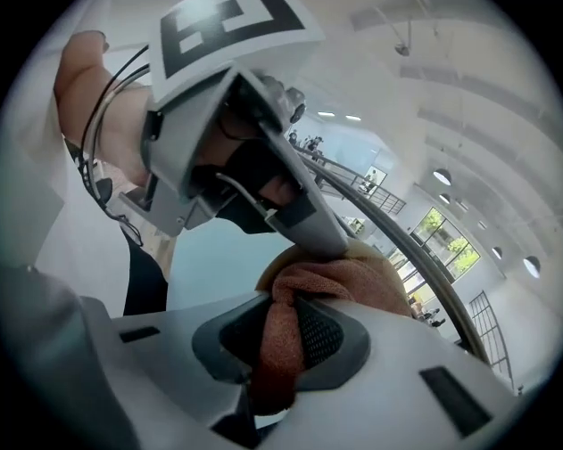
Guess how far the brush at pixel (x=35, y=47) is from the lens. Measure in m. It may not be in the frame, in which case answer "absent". absent
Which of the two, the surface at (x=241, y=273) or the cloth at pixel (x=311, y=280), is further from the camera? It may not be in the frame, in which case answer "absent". the surface at (x=241, y=273)
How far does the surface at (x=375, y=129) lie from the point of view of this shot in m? 2.477 m
